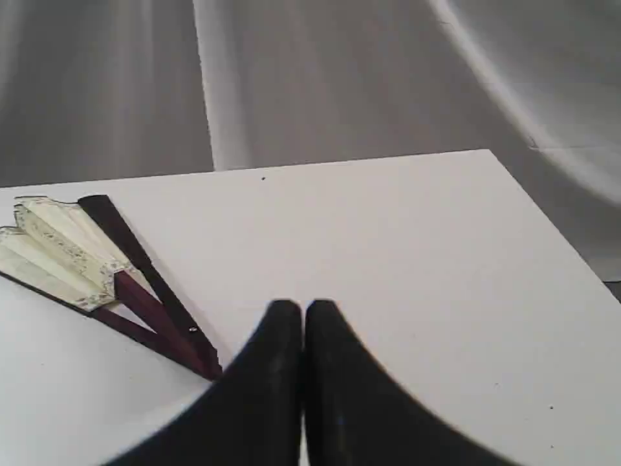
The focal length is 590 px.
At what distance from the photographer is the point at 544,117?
58.47 inches

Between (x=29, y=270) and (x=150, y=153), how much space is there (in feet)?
3.214

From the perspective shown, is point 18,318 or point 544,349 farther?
point 18,318

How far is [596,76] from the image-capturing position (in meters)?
1.450

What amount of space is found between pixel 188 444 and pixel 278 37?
137.7cm

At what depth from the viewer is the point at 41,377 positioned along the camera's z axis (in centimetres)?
41.3

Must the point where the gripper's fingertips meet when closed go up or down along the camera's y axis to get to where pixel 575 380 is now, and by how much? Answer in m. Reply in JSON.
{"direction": "down", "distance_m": 0.068}

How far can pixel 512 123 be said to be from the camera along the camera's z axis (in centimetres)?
148.6

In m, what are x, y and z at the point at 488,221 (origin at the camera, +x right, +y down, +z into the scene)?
(0.164, -0.011, 0.551)

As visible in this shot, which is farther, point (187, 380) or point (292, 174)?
point (292, 174)

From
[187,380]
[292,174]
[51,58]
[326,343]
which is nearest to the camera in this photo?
[326,343]

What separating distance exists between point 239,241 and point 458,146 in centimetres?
107.6

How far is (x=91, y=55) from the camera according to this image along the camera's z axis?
4.428 feet

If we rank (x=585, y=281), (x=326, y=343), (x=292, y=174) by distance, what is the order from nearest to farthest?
(x=326, y=343)
(x=585, y=281)
(x=292, y=174)

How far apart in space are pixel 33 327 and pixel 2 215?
22.6 cm

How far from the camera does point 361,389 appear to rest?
3.21 inches

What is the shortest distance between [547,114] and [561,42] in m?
0.176

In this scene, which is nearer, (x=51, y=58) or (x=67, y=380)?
(x=67, y=380)

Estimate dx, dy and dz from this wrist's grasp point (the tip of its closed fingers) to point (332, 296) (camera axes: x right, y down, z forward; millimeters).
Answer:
(19, 27, 346)

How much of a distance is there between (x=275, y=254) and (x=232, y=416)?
454 mm

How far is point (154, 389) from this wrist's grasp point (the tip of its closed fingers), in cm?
30.3

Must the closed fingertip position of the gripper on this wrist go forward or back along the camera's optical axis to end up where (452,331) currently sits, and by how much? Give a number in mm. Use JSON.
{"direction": "forward", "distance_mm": 303}

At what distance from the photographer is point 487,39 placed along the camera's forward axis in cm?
139.0

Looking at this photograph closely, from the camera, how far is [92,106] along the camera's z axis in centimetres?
140.4

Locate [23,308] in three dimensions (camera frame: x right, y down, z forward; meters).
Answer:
(-0.233, 0.061, 0.483)

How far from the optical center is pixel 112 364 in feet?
1.379

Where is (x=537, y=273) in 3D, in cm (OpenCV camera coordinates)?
(18.0, 3.2, 47.6)
